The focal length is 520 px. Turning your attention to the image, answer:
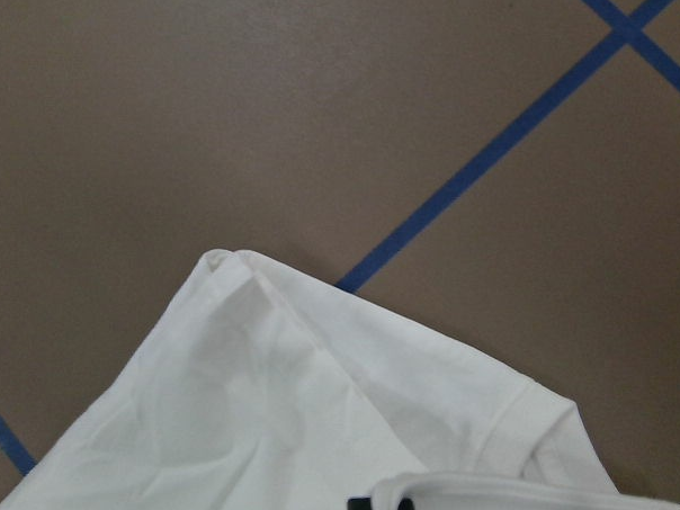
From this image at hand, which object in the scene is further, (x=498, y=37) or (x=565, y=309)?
(x=498, y=37)

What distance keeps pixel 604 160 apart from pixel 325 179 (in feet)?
0.472

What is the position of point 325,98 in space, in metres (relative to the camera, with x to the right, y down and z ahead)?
(-0.008, -0.086, 0.283)

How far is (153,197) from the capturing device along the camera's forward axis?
288 mm

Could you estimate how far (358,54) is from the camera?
11.23 inches

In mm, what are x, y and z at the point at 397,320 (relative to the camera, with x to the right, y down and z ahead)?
(29, 33, 262)

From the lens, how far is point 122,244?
28.7 cm

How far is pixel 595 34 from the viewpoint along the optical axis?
276mm

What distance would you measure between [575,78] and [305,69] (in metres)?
0.144

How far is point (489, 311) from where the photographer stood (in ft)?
0.864

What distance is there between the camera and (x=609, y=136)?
269mm

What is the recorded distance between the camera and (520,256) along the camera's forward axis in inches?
10.44

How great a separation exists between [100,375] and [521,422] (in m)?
0.218

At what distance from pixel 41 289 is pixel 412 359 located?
20.8 centimetres

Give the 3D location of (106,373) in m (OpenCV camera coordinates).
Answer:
(-0.126, 0.064, 0.281)

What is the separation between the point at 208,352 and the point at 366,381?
0.276 feet

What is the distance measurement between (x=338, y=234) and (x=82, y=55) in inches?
7.27

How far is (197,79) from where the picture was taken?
292 millimetres

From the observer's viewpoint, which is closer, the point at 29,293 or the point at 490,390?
the point at 490,390

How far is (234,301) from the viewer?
0.276 metres

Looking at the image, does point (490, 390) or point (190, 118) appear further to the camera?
point (190, 118)
